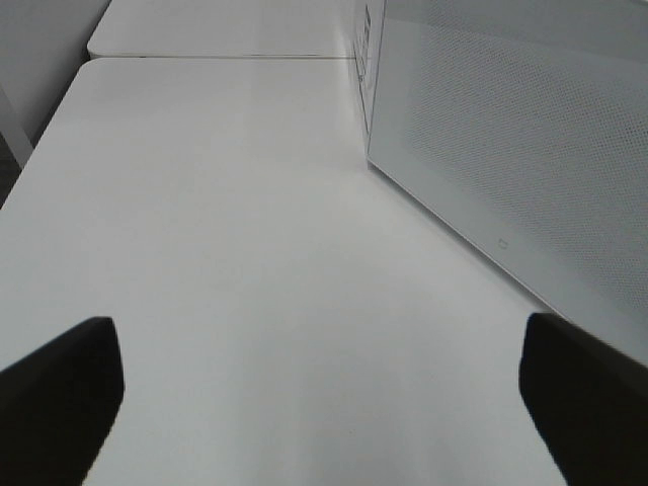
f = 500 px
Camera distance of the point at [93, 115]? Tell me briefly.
The point at [93, 115] has a depth from the camera of 23.7 in.
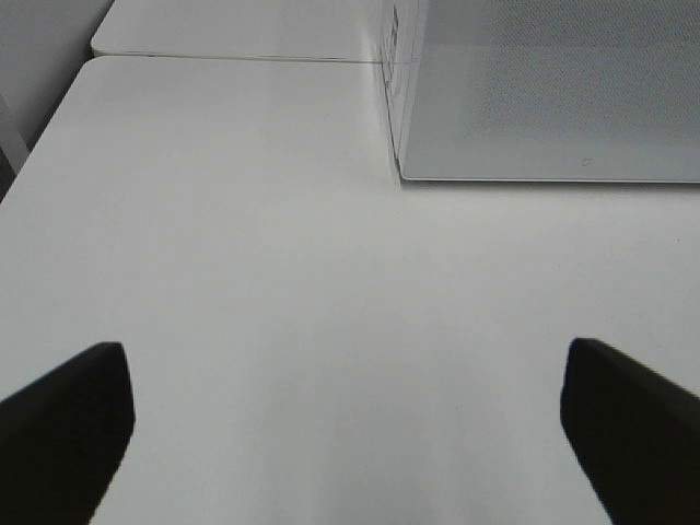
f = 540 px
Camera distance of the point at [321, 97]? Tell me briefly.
The point at [321, 97] has a depth from the camera of 24.6 in.
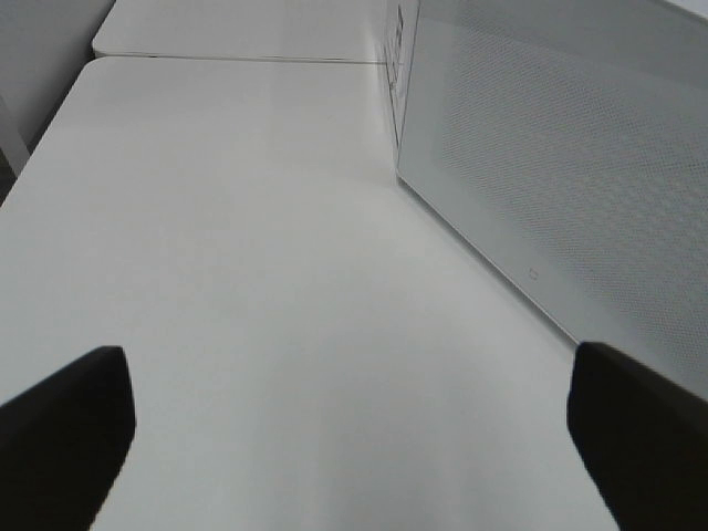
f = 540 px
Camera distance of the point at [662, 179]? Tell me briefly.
The point at [662, 179] has a depth from the camera of 11.6 in.
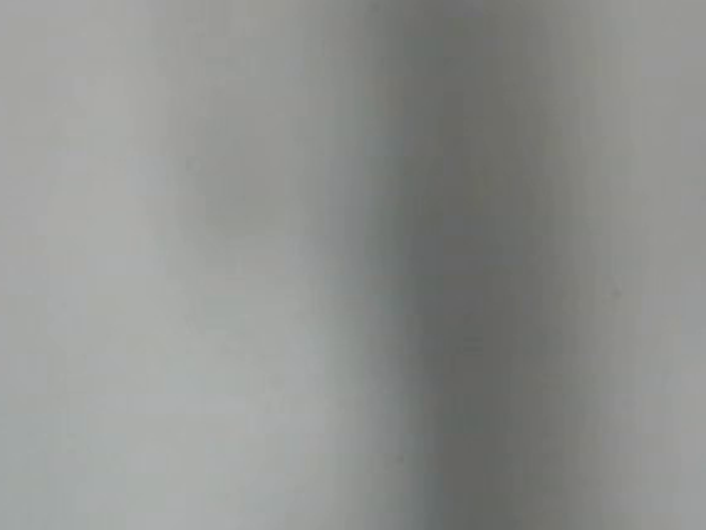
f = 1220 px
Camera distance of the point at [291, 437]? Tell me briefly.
The point at [291, 437] has a depth from the camera of 13.6 in.
